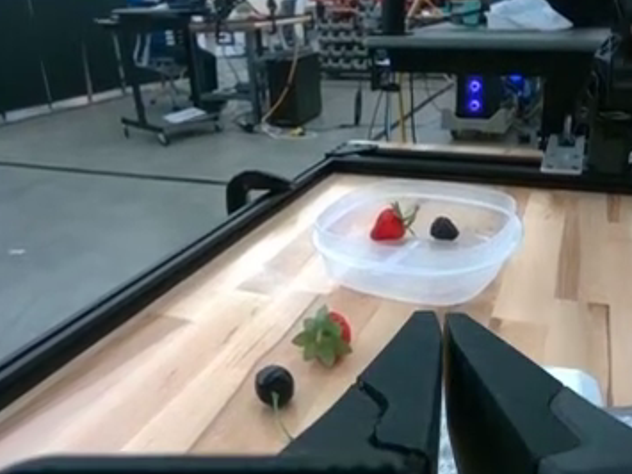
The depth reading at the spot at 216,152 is 3.74 meters.
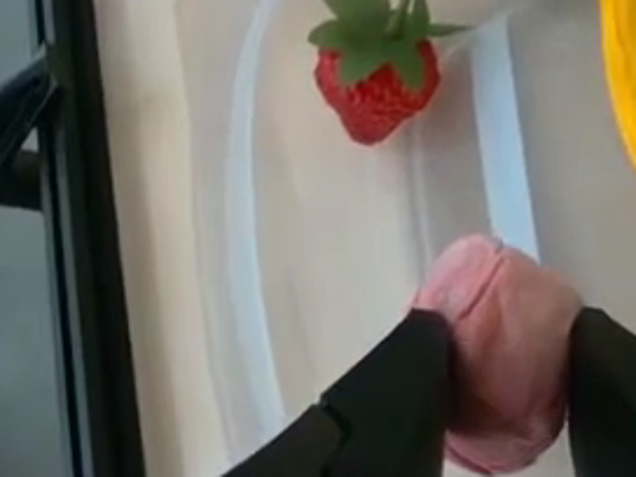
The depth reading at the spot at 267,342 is 0.24 meters.
